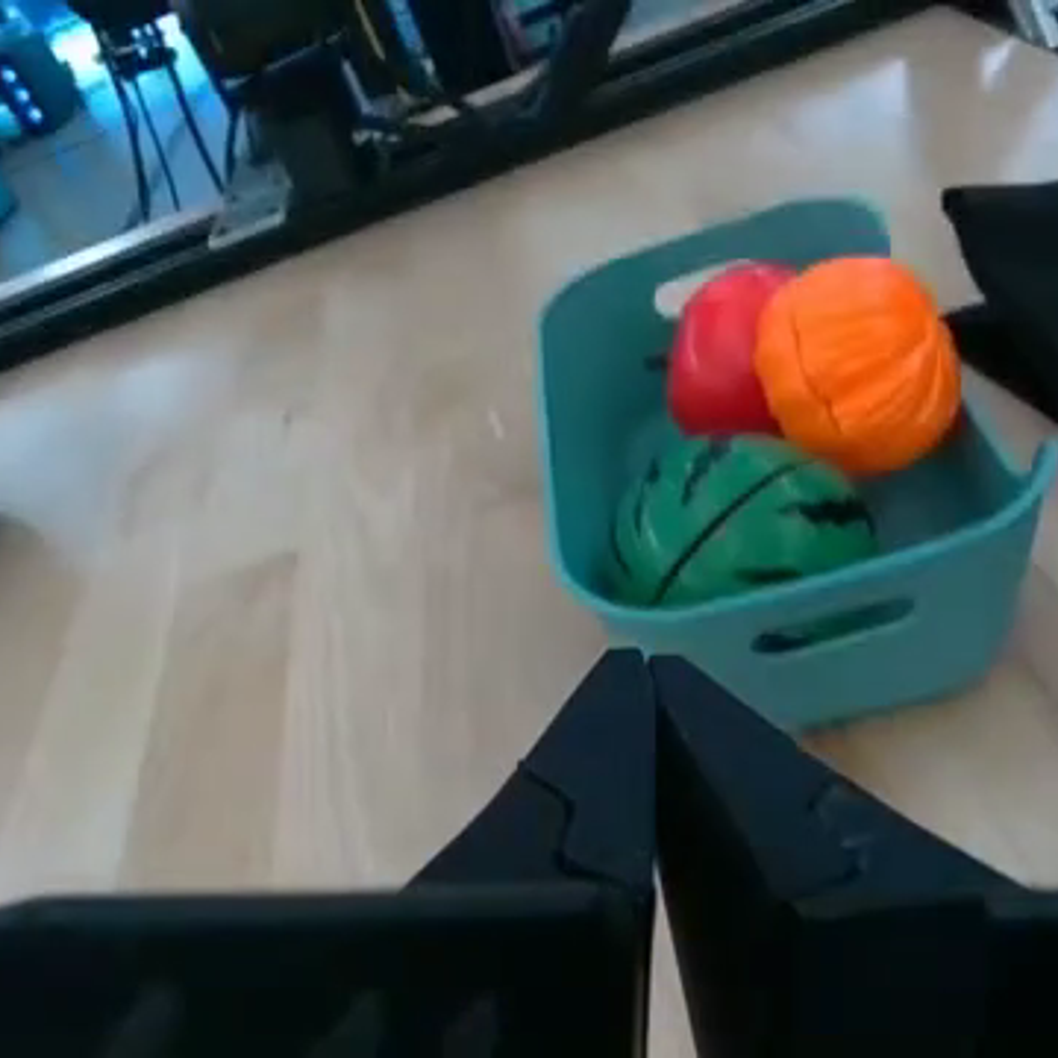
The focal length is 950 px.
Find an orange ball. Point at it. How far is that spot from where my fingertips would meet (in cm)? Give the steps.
Where the fingertips would meet: at (657, 704), depth ≈ 11.0 cm
Orange ball: at (859, 362), depth ≈ 21.1 cm
Forward = object depth - fingertip depth = 21.1 - 11.0 = 10.1 cm
Right of the fingertips ≈ 5.4 cm
Down from the fingertips ≈ -5.8 cm
Total distance = sqrt(forward^2 + right^2 + down^2) = sqrt(10.1^2 + 5.4^2 + (-5.8)^2) = 12.8 cm
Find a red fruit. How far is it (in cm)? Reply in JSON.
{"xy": [715, 392], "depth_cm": 25.6}
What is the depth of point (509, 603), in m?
0.29
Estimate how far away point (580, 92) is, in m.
0.54
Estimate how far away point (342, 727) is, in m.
0.28
